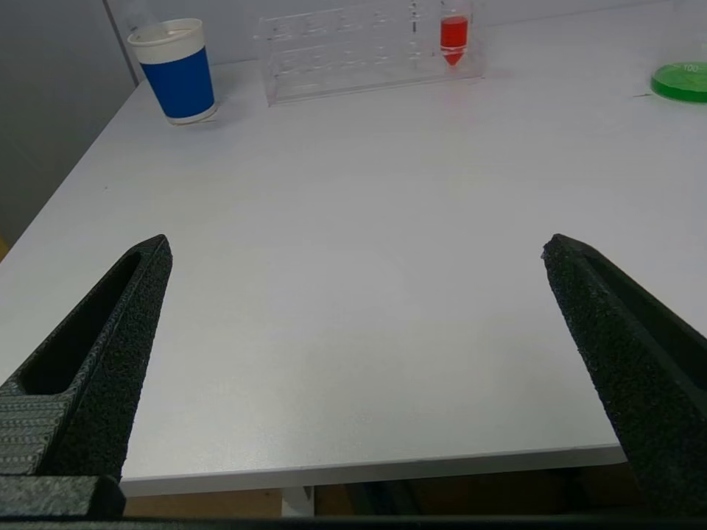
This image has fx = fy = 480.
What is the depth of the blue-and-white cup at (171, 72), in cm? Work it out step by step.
True span ≈ 6.4 cm
Endpoints: (147, 77), (208, 66)
Span in the image = √((208 - 147)² + (77 - 66)²) = 62 px
Depth = focal length · true span / span in the image = 480 · 6.4 / 62 = 49.5 cm
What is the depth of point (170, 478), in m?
0.225
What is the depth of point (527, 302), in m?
0.270
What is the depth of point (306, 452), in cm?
22.3
